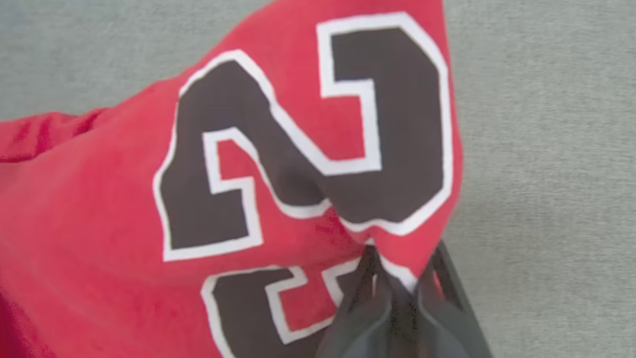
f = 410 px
> distance camera point (587,305)
(Unit: inches) No need to be exact.
8 inches
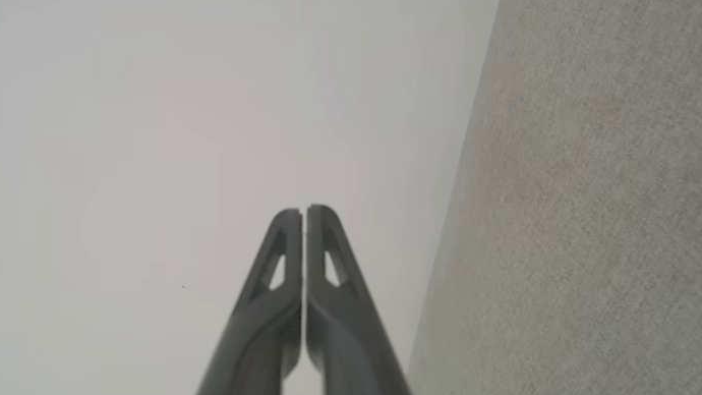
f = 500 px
> distance camera point (662,220)
(Unit: inches) No need to be exact.
8 inches
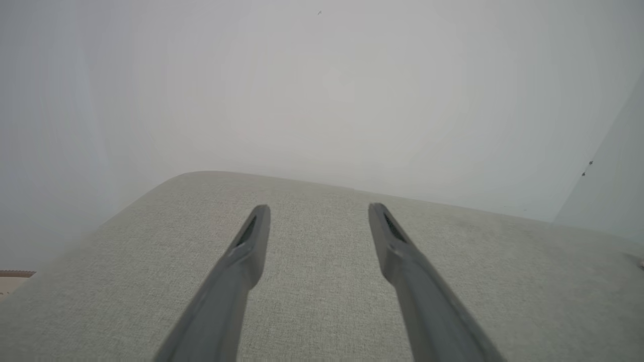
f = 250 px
> distance camera point (178,20)
(Unit: inches) No need to be exact.
21 inches
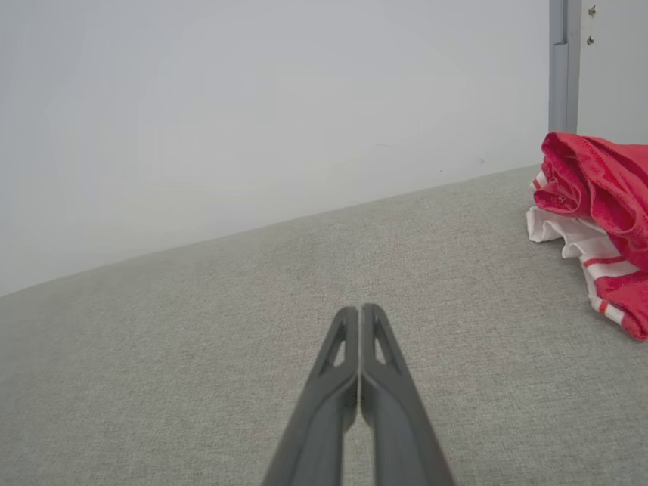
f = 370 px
> distance camera point (392,149)
(Unit: inches) No need to be exact.
23 inches
